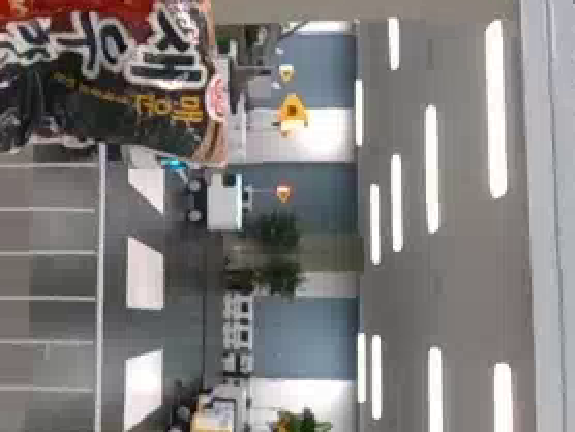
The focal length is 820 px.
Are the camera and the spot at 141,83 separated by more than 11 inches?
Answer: Yes
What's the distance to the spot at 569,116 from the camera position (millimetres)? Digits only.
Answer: 484
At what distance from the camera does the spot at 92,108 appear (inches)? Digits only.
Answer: 16.8
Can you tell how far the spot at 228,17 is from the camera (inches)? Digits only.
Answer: 83.8
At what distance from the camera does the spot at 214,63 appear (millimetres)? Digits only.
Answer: 433
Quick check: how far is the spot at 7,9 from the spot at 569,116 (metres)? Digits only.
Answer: 0.315
